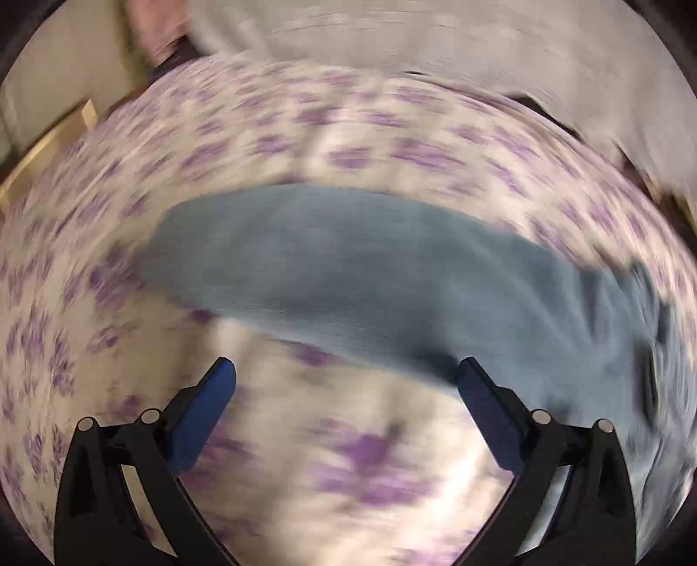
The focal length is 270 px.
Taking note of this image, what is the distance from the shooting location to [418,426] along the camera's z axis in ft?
0.361

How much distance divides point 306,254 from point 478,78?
0.517 meters

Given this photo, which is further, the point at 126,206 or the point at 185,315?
the point at 126,206

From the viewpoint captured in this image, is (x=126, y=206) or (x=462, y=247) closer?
(x=462, y=247)

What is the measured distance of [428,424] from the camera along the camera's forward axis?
0.111 meters

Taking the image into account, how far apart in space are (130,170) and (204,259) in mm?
254

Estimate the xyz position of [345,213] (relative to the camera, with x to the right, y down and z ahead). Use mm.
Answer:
(0, -45, 162)

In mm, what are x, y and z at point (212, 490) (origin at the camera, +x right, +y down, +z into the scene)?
(-64, 98, 89)

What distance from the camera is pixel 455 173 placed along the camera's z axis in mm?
219

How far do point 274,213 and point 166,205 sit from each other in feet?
0.403

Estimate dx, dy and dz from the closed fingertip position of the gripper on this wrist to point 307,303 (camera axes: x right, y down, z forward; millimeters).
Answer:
(-19, -26, 2)

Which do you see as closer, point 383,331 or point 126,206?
point 383,331

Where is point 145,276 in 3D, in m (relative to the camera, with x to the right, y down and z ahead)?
(-0.141, -0.006, 0.150)

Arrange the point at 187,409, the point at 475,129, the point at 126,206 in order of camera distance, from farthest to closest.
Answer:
the point at 475,129
the point at 126,206
the point at 187,409

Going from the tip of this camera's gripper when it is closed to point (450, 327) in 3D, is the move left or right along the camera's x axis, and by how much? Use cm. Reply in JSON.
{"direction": "right", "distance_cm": 5.2}

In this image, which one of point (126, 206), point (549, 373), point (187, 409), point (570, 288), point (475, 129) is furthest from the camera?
point (475, 129)

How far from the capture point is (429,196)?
197 millimetres

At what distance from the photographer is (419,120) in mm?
270

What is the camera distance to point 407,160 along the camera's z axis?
0.226 meters

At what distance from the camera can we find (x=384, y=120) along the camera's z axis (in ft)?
0.899

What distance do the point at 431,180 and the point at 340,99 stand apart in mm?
214

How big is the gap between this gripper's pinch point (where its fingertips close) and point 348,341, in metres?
0.011

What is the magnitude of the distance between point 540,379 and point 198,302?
19.7 centimetres

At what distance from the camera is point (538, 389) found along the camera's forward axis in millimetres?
110

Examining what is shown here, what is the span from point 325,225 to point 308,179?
0.072 m

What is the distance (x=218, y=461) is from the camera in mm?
97

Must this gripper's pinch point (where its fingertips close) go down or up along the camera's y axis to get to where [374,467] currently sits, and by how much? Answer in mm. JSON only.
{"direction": "down", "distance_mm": 48}
